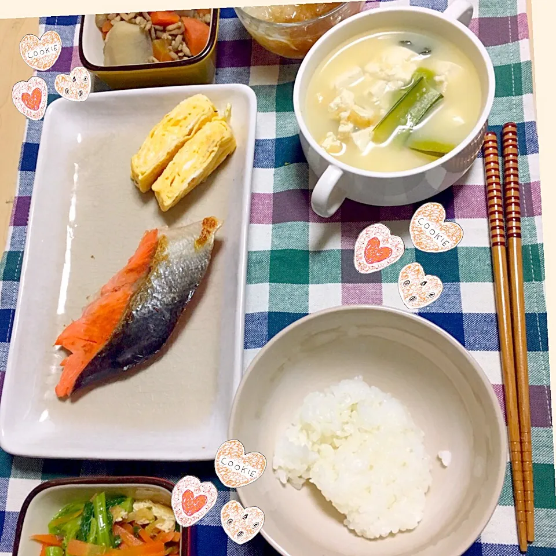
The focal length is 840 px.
Operator: In this picture, how far from the camera is the pair of chopsticks at 512,319? Give it in centimeters.
Robot: 43.6 centimetres
Operator: How far from the camera would you say the yellow lacquer bowl at 147,71 is? Give it in centimeters.
Robot: 49.4 centimetres
Operator: Along the viewing direction, how far away is the wooden chopstick at 505,325? Give it in centimeters.
Robot: 43.4 centimetres
